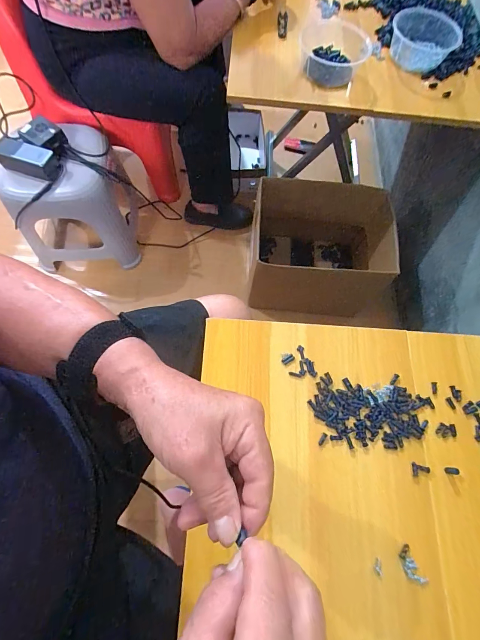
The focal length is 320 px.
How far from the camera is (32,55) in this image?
847 millimetres

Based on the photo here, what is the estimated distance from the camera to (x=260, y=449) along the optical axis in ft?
0.681

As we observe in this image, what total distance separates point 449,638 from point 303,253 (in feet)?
3.159

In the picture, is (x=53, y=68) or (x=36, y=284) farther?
(x=53, y=68)

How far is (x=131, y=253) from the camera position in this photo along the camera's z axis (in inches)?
39.33

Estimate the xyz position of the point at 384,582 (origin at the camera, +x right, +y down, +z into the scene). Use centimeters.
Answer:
(16.4, 29.7, 36.1)

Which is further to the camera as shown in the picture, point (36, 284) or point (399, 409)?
point (399, 409)

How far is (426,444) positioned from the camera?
414mm

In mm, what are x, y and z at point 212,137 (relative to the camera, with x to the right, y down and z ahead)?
(-84, -563, 994)

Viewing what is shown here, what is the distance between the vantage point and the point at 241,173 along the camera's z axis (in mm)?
1143

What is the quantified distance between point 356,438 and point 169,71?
95.0 centimetres

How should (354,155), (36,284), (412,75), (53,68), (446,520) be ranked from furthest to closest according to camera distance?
(354,155), (53,68), (412,75), (446,520), (36,284)

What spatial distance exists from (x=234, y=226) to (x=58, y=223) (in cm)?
60.7

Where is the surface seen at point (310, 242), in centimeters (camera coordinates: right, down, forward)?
(23.7, -26.1, 107.8)

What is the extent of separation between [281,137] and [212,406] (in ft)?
4.213

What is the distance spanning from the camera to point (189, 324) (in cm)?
46.3

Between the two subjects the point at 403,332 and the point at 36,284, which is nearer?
the point at 36,284

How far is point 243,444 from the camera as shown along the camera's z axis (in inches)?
8.17

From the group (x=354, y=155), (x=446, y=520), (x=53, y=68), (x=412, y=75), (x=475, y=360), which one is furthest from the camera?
(x=354, y=155)

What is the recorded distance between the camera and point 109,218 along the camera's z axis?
2.872 ft

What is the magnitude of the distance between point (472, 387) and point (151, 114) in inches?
39.91

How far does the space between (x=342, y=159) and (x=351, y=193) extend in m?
0.522

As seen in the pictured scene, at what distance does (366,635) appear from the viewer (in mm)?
344
